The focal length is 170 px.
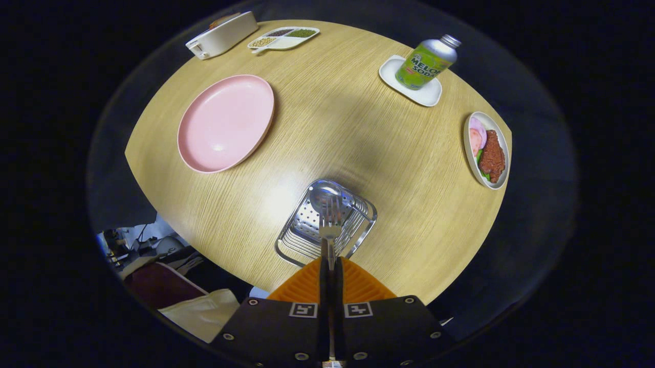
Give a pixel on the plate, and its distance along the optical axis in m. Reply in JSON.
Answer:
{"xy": [224, 123], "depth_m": 0.225}

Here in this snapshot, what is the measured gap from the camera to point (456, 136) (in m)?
0.259

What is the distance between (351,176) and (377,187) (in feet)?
0.146

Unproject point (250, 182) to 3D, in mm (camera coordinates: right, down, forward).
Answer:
(-123, -14, 235)

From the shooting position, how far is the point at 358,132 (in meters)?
0.245

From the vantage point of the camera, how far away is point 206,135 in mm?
222

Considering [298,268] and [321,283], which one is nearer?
[321,283]

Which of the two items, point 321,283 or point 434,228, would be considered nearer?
point 321,283

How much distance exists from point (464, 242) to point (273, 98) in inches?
18.89

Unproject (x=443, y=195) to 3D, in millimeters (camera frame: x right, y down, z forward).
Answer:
(204, 10, 257)

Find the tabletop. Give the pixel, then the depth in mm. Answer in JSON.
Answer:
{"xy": [358, 127], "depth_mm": 245}

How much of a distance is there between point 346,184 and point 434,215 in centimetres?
17.1

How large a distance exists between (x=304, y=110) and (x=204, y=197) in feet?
0.785

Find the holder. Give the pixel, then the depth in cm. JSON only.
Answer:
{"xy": [358, 239], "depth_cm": 24.5}

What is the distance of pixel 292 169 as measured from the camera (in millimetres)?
239

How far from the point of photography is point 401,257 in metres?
0.251

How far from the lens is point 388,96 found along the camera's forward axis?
248 millimetres

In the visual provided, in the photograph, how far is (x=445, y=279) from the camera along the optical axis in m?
0.262

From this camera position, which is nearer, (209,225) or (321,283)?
(321,283)

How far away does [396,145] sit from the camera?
250 millimetres
